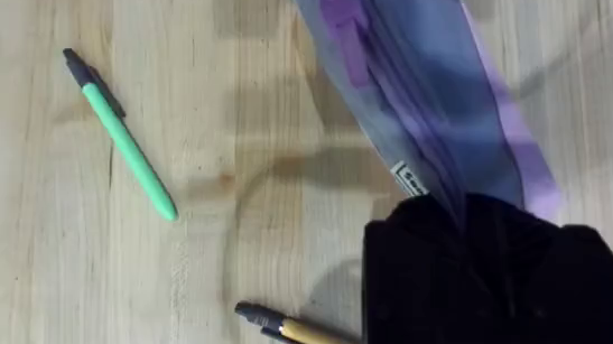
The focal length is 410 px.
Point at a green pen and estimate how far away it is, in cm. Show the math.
Position in the image: (123, 136)
Edge pixels: (69, 48), (176, 218)
Span in pixels = sqrt((176 - 69)^2 + (218 - 48)^2) = 201 px
Physical span ≈ 14.6 cm
Distance = focal length * physical span / span in pixels = 410 * 14.6 / 201 = 29.8 cm
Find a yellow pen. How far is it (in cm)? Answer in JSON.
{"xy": [303, 334], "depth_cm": 25.6}
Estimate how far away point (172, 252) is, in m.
0.277
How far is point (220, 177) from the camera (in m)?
0.278
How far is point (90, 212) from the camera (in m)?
0.285
